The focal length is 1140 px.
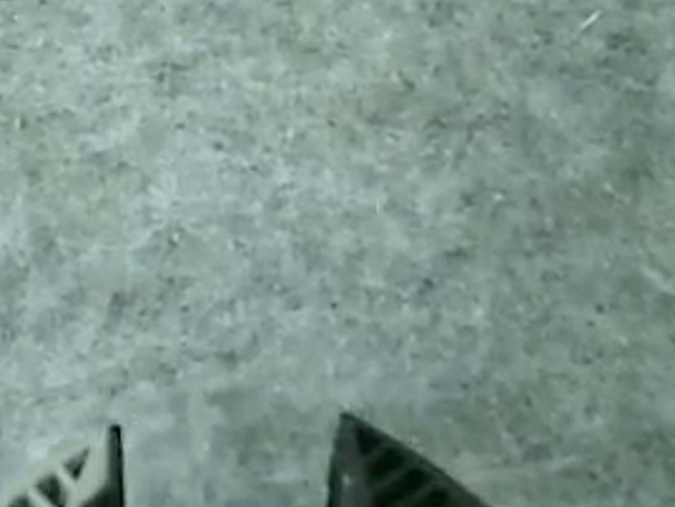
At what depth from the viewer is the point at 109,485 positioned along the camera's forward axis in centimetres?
11.9

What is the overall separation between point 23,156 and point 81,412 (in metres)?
0.041

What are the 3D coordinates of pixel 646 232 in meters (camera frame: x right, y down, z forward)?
(0.046, -0.003, 0.179)

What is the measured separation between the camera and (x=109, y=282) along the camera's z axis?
0.173 m

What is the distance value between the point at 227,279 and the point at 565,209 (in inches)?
2.08

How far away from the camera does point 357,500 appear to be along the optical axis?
0.380 ft

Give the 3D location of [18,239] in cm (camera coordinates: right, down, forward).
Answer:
(-4.9, -0.2, 17.3)

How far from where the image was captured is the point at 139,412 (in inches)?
6.65

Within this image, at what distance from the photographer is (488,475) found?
0.171m

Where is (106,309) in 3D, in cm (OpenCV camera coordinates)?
(-3.5, 0.9, 17.2)

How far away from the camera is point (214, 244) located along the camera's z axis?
174 mm

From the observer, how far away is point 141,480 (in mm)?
157

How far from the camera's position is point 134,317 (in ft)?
0.564

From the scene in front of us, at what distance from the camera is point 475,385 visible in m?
0.173

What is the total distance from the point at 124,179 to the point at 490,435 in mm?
68
